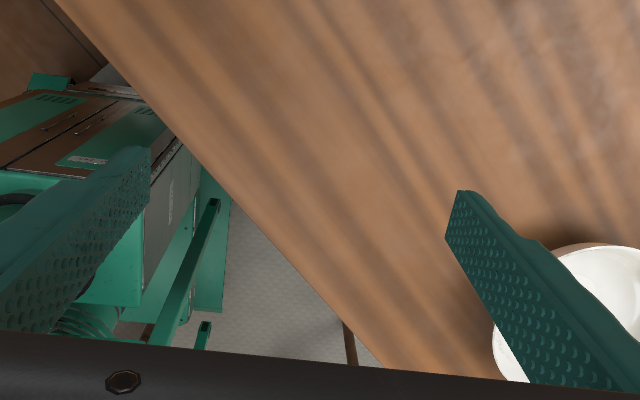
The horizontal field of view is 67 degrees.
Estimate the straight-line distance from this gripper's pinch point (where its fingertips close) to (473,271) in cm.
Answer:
7.5

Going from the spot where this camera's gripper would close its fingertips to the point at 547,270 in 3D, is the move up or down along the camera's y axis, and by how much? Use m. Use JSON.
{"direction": "down", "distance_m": 0.023}

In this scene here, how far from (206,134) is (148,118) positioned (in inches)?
22.94

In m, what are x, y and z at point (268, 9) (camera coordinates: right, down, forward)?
(-0.050, -0.184, 0.468)

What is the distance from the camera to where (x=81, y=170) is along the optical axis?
72.4cm

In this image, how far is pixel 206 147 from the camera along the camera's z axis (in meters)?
0.520

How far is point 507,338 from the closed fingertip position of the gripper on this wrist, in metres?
0.098

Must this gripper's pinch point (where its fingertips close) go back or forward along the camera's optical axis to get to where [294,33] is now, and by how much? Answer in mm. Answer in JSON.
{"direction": "forward", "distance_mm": 270}

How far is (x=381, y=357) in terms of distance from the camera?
64.4cm

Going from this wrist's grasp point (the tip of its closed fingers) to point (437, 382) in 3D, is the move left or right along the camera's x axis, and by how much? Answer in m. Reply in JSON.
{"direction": "right", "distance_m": 0.025}

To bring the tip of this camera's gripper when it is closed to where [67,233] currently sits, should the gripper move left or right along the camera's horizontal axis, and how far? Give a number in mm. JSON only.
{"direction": "left", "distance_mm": 60}

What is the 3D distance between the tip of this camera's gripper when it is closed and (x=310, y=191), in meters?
0.337

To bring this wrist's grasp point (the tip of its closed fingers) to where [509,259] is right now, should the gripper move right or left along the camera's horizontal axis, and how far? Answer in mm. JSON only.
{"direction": "right", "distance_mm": 67}

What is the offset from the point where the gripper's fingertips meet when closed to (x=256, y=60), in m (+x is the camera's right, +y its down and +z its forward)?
(-0.057, -0.138, 0.278)

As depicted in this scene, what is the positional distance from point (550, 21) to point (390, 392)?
50.8 cm

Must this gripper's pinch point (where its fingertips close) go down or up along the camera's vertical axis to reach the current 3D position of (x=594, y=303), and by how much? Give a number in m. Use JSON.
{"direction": "down", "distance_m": 0.030}

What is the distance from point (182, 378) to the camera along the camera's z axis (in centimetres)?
7.0

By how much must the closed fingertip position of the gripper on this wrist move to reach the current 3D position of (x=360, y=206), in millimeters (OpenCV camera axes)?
(53, 10, 347)

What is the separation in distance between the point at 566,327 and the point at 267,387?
0.284 feet

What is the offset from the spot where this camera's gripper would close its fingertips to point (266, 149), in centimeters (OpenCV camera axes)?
(-5.1, -5.2, 31.6)
